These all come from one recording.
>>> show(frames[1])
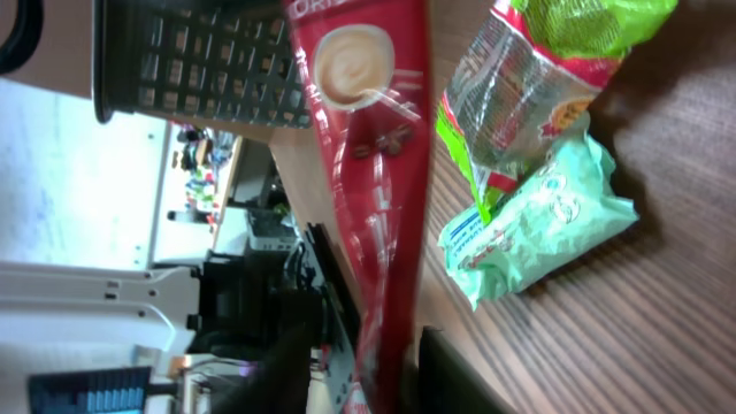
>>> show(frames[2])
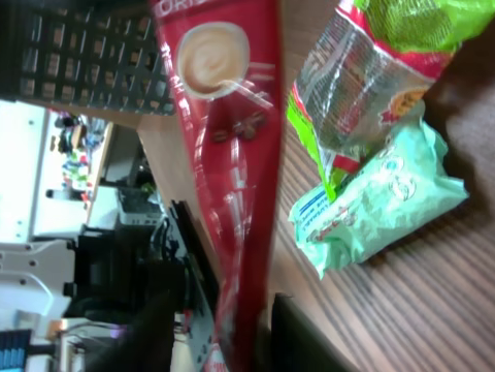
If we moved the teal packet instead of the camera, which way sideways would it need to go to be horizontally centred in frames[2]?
left
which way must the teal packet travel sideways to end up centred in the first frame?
left
